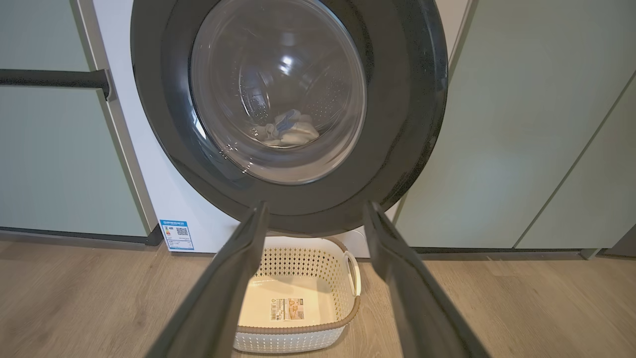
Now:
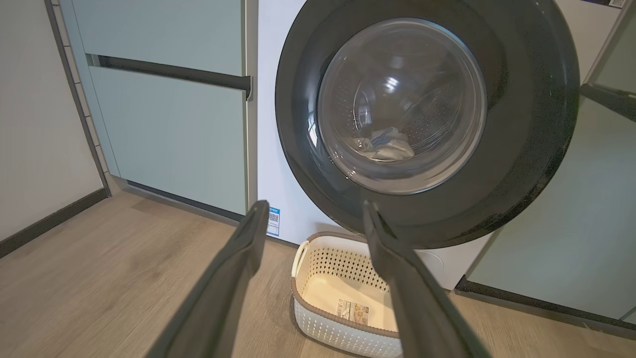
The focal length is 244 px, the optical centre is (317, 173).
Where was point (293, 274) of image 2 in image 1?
hidden
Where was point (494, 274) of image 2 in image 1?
[409, 234]
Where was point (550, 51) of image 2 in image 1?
[414, 11]
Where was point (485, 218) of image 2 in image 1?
[384, 191]
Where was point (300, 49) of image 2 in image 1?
[155, 29]
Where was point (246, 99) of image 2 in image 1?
[106, 99]
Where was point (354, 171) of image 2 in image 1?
[252, 163]
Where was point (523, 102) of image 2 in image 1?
[398, 68]
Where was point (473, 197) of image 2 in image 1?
[371, 172]
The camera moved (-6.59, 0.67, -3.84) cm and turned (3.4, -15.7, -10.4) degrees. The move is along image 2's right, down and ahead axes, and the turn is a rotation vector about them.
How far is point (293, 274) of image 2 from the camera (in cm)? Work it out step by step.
Match in image 1: hidden, so can't triangulate
Depth by eye ≈ 50.6 cm
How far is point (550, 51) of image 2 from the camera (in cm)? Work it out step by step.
Match in image 1: (414, 11)
Lens distortion: too large to triangulate
Depth by eye ≈ 25.3 cm
